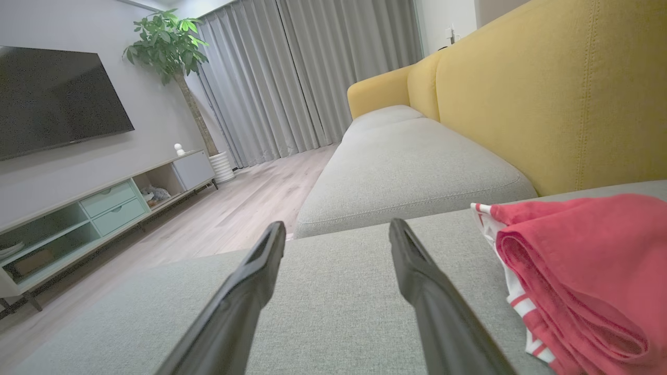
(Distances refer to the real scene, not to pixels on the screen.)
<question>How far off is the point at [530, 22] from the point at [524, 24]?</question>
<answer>3.0 centimetres</answer>
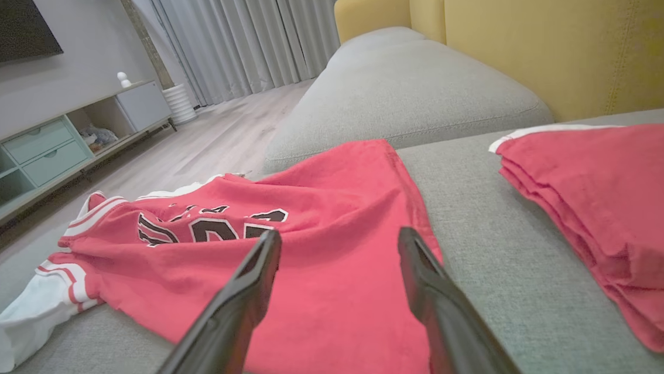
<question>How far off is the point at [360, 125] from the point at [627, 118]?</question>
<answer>37.3 centimetres</answer>
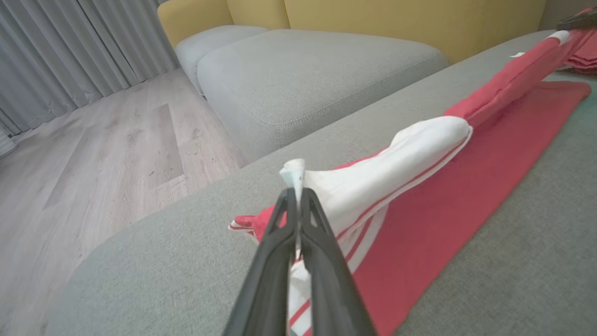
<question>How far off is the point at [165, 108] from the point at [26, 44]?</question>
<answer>193.6 centimetres</answer>
